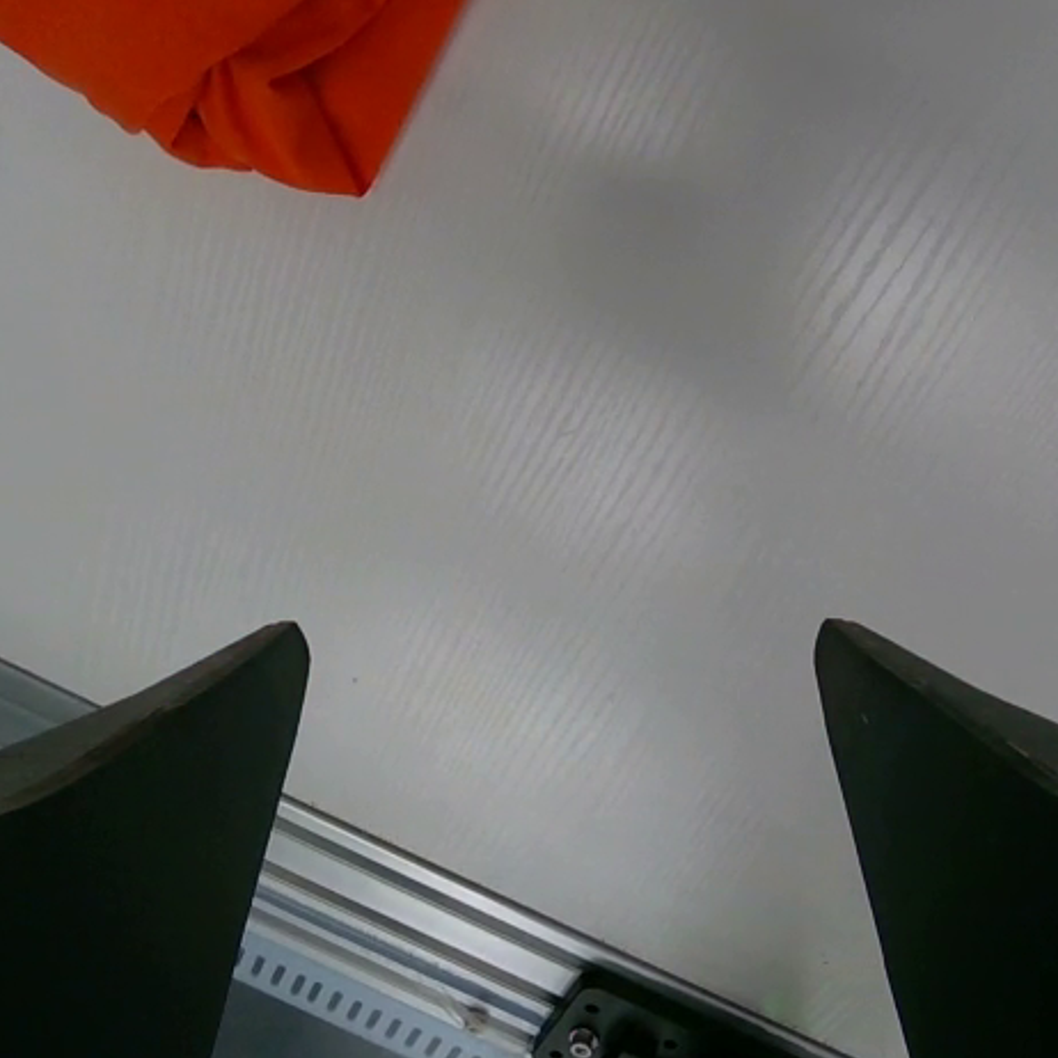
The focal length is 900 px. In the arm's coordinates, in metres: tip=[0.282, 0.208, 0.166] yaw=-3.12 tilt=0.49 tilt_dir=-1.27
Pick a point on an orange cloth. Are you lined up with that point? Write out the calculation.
Orange cloth: pixel (285, 76)
Going straight down, the gripper lands at: (635, 400)
Offset right in the image ≈ -0.094 m
Offset up in the image ≈ 0.095 m
Image right, in the arm's axes = (cos(yaw), sin(yaw)) = (cos(-3.12), sin(-3.12)) = (-1.000, -0.022)
Image up, in the arm's axes = (-sin(yaw), cos(yaw)) = (0.022, -1.000)
Move = offset right × image right + offset up × image up = -0.094 × (-1.000, -0.022) + 0.095 × (0.022, -1.000) = (0.096, -0.093) m
Target = tip + move = (0.282, 0.208) + (0.096, -0.093) = (0.378, 0.115) m
Distance to move = √(0.096² + (-0.093)²) = 0.134 m
Lined up (within 0.02 m)? 0.134 ≥ 0.02, so no
